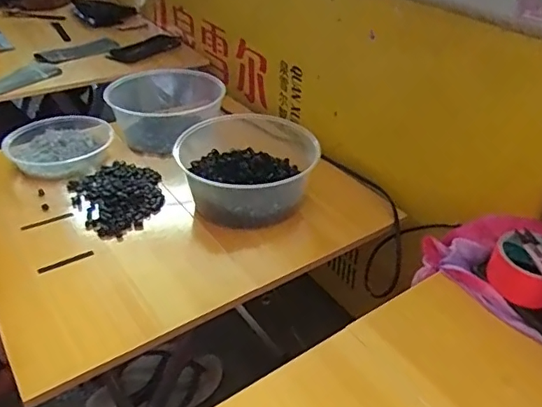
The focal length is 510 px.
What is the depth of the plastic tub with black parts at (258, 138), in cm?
86.8
